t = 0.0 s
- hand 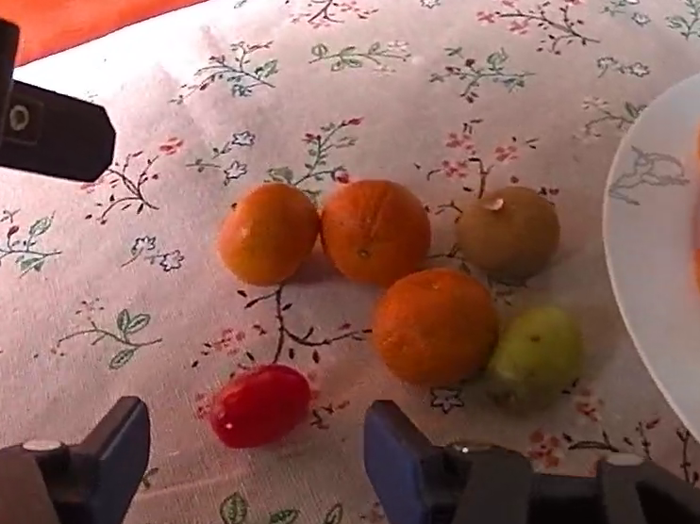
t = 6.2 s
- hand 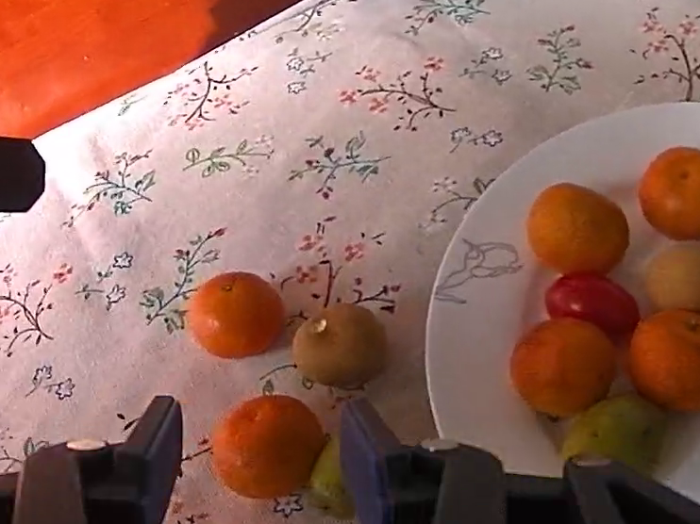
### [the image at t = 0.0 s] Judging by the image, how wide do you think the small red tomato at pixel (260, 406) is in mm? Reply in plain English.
Best guess: 27 millimetres.

